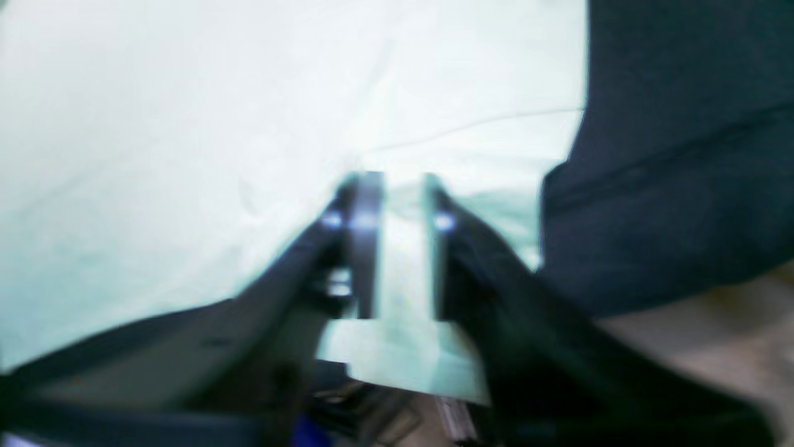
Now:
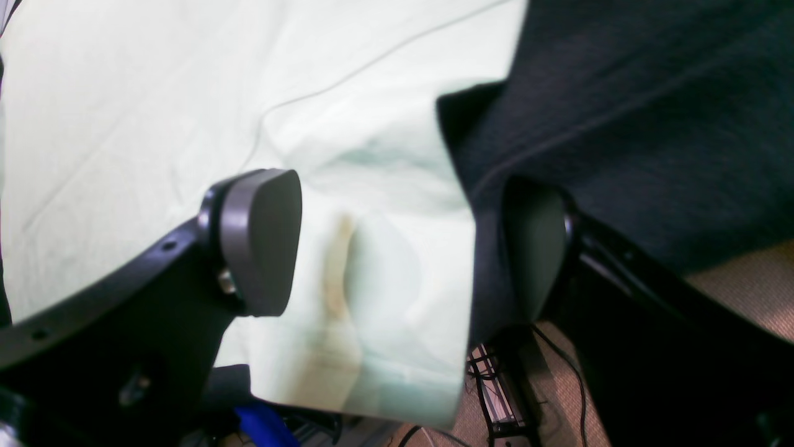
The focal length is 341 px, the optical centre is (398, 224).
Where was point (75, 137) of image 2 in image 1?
[116, 138]
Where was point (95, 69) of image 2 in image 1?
[155, 80]
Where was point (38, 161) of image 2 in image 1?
[56, 154]
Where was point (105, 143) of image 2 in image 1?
[159, 150]
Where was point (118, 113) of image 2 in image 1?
[180, 126]
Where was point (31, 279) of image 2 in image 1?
[25, 272]
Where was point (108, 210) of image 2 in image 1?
[155, 212]
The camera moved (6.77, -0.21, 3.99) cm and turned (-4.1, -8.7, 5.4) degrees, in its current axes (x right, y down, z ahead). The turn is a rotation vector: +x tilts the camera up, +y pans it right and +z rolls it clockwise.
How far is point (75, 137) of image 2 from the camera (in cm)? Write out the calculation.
Match in image 1: (116, 138)
Lens distortion: small
Corrected for the turn = (116, 138) rotated by (4.1, 8.7, -5.4) degrees = (183, 145)
Parallax in x = 183 - 75 = 108 px
Pixels from centre = 183 - 398 = -215 px
Depth = (focal length * move right - pixels from centre * move ahead) / parallax = (341 * 6.77 - (-215) * 3.99) / 108 = (2308.57 - (-857.85)) / 108 = 3166.42 / 108 = 29.3 cm
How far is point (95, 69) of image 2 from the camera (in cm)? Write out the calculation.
Match in image 1: (155, 80)
Lens distortion: small
Corrected for the turn = (155, 80) rotated by (4.1, 8.7, -5.4) degrees = (208, 85)
Parallax in x = 208 - 95 = 113 px
Pixels from centre = 208 - 398 = -190 px
Depth = (focal length * move right - pixels from centre * move ahead) / parallax = (341 * 6.77 - (-190) * 3.99) / 113 = (2308.57 - (-758.1)) / 113 = 3066.67 / 113 = 27.1 cm
